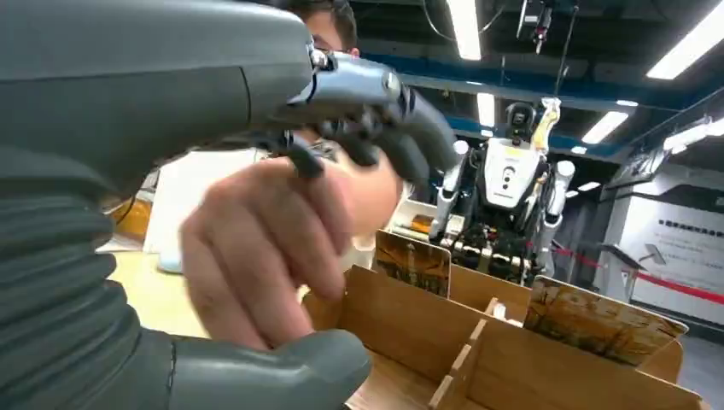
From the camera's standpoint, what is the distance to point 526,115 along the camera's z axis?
1983mm

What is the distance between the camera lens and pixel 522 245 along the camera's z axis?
6.598ft

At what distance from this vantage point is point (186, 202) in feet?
2.002
